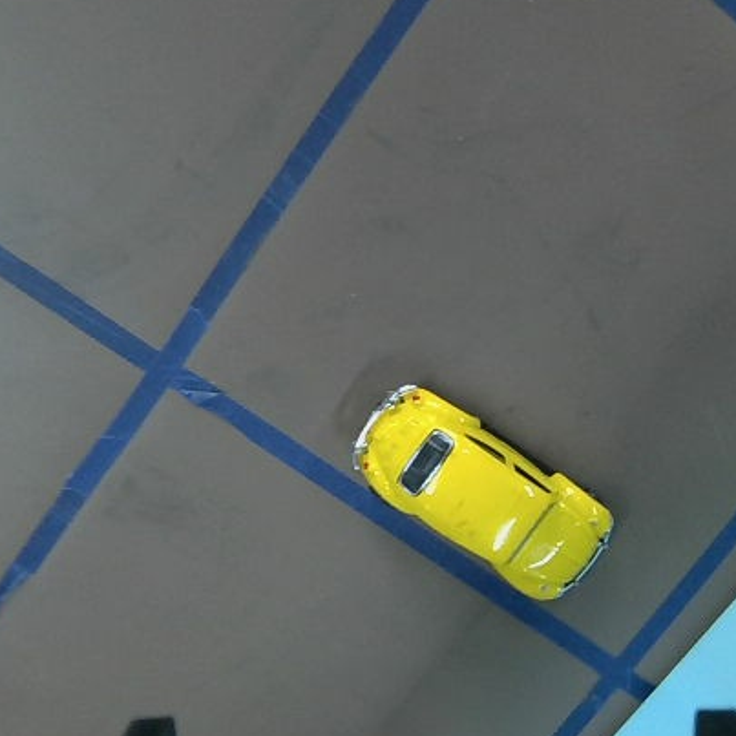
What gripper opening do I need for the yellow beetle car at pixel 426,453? Close to 0.042 m.
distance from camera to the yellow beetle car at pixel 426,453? Roughly 0.317 m from the viewpoint.
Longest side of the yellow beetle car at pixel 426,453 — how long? Maybe 0.109 m.
